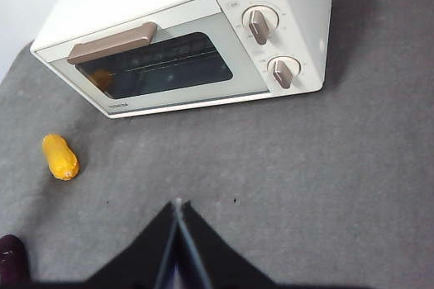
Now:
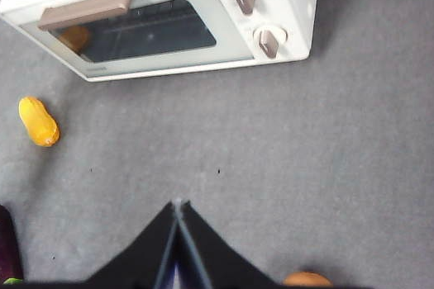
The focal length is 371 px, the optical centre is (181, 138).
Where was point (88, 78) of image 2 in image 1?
[109, 114]
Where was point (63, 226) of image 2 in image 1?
[76, 258]
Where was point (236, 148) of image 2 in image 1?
[252, 177]
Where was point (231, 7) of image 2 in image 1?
[247, 39]
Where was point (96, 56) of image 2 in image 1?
[118, 92]
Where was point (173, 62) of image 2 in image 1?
[191, 96]
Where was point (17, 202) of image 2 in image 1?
[33, 235]
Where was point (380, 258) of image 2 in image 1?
[405, 286]
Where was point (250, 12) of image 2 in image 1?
[264, 43]
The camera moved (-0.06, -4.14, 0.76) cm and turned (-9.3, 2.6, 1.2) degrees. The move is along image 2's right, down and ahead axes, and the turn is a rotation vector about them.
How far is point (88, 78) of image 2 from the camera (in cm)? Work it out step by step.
In image 1: (109, 114)
Lens distortion: small
Corrected for the turn = (109, 114) rotated by (9.3, -2.6, -1.2) degrees = (88, 54)
Parallax in y = 54 - 78 = -24 px
Pixels from centre = 54 - 138 = -84 px
Depth = (focal length * move down - pixels from centre * move ahead) / parallax = (371 * (-4.14) - (-84) * 0.76) / (-24) = (-1535.94 - (-63.84)) / (-24) = -1472.1 / (-24) = 61.3 cm
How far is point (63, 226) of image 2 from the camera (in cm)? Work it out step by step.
In image 1: (76, 258)
Lens distortion: small
Corrected for the turn = (76, 258) rotated by (9.3, -2.6, -1.2) degrees = (64, 198)
Parallax in y = 198 - 226 = -28 px
Pixels from centre = 198 - 138 = 60 px
Depth = (focal length * move down - pixels from centre * move ahead) / parallax = (371 * (-4.14) - 60 * 0.76) / (-28) = (-1535.94 - 45.6) / (-28) = -1581.54 / (-28) = 56.5 cm
